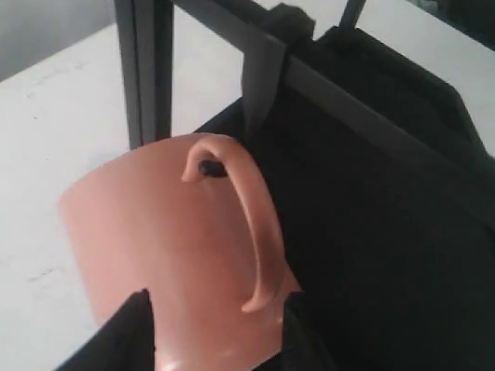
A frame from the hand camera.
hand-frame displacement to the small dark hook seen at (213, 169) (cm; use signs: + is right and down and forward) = (-0.2, -2.6, 5.5)
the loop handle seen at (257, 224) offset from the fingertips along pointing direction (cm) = 3.2
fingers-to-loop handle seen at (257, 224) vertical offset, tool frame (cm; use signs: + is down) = -1.5
